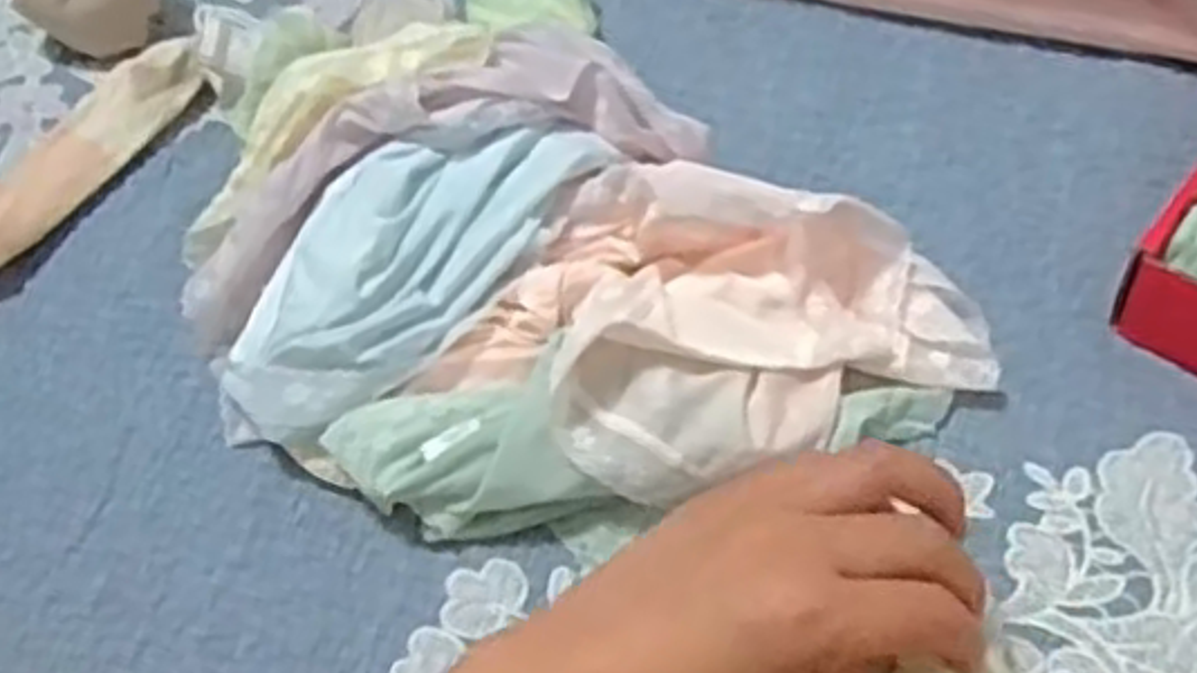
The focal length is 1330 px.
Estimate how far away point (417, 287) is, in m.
0.474
